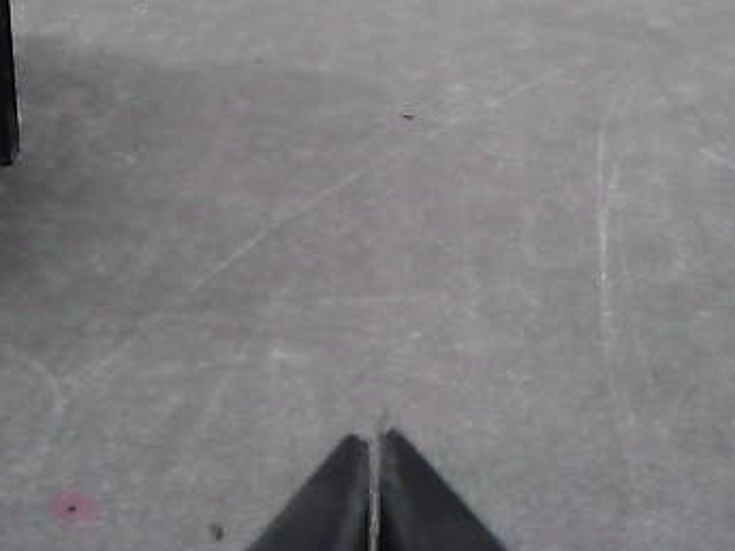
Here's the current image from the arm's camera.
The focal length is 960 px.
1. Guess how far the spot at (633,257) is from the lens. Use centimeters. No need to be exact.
38
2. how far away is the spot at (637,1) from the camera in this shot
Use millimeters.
646
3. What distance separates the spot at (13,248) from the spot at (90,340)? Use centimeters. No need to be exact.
5
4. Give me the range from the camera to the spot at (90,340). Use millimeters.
298
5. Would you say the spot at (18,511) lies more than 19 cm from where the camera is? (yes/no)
yes
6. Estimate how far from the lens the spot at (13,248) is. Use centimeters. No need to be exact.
33
